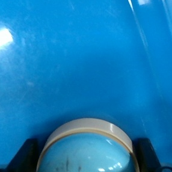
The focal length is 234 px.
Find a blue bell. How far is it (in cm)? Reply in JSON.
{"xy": [88, 158], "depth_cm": 11.3}
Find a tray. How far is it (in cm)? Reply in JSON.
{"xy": [59, 37], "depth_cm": 13.9}
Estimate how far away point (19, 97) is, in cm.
14.6
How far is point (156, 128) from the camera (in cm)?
14.7
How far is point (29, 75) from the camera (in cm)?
14.4
